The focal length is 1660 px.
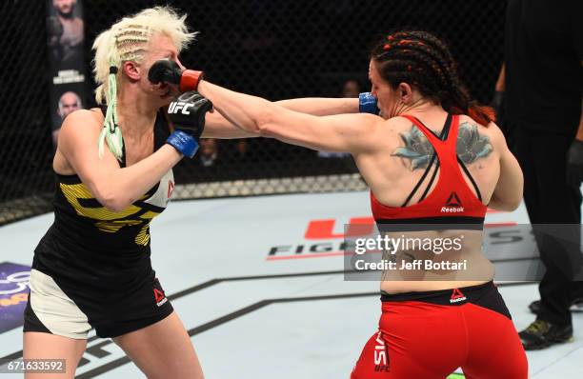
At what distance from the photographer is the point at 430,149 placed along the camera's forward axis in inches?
159

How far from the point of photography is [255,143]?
567 inches

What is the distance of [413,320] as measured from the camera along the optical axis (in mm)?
4039

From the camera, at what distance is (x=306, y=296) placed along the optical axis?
27.6 feet

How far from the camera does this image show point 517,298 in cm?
812

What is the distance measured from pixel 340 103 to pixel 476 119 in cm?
108

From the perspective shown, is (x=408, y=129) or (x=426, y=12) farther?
(x=426, y=12)

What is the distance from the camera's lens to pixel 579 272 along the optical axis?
7.45 meters

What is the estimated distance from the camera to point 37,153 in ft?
41.6

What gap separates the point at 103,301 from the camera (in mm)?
4824

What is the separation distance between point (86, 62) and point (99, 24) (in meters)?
0.33

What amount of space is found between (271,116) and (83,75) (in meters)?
8.01

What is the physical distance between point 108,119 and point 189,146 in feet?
1.47

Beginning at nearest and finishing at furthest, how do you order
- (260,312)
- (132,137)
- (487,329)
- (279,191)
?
(487,329) → (132,137) → (260,312) → (279,191)

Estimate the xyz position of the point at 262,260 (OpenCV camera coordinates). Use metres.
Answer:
(-0.17, 0.41, 9.63)

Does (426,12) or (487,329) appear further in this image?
(426,12)

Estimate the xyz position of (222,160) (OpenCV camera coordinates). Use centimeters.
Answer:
(-58, -25, 1399)

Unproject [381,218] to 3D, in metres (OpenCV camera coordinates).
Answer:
(0.22, 0.07, 4.13)

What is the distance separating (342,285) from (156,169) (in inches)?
178

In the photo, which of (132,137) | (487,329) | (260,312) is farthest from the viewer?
(260,312)

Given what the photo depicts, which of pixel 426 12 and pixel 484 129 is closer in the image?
pixel 484 129

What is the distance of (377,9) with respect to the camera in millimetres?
14078

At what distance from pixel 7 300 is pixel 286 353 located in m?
2.02
